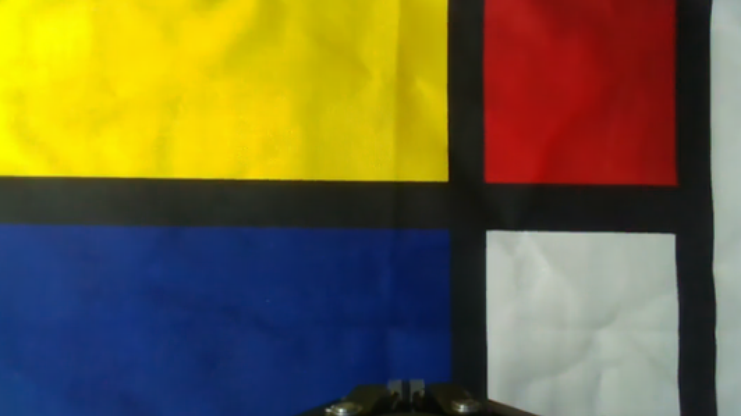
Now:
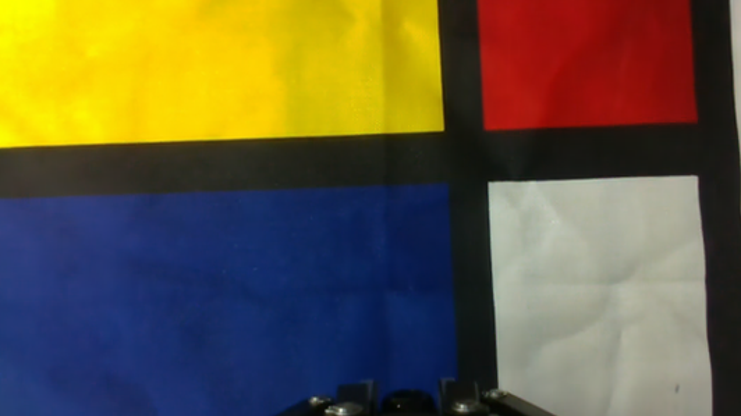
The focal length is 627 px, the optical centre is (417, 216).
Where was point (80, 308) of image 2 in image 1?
[99, 330]
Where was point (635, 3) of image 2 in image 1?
[626, 76]
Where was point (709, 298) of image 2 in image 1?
[681, 345]
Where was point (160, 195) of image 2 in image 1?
[182, 228]
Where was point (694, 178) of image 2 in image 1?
[672, 236]
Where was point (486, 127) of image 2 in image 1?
[487, 180]
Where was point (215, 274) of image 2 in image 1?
[229, 304]
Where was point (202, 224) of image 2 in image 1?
[220, 257]
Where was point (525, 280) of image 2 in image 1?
[516, 322]
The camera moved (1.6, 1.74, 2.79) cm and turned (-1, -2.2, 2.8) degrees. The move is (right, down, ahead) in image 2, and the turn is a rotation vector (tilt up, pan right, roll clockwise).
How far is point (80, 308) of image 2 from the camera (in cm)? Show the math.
In image 1: (99, 330)
Lens distortion: small
Corrected for the turn = (99, 330) rotated by (1, 2.2, -2.8) degrees = (135, 331)
Parallax in x = 135 - 80 = 55 px
Pixels from centre = 135 - 417 = -282 px
Depth = (focal length * move right - pixels from centre * move ahead) / parallax = (627 * 1.6 - (-282) * 2.79) / 55 = (1003.2 - (-786.78)) / 55 = 1789.98 / 55 = 32.5 cm
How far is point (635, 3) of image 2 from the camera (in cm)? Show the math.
In image 1: (626, 76)
Lens distortion: small
Corrected for the turn = (626, 76) rotated by (1, 2.2, -2.8) degrees = (647, 52)
Parallax in y = 52 - 3 = 49 px
Pixels from centre = 52 - 216 = -164 px
Depth = (focal length * move down - pixels from centre * move ahead) / parallax = (627 * 1.74 - (-164) * 2.79) / 49 = (1090.98 - (-457.56)) / 49 = 1548.54 / 49 = 31.6 cm
